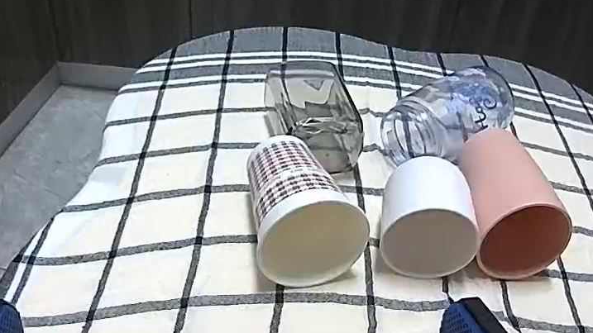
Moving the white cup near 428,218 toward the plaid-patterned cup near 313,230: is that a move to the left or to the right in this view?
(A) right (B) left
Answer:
B
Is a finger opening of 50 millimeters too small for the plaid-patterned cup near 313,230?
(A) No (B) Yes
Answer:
B
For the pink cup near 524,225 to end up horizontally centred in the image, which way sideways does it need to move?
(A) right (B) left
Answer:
B
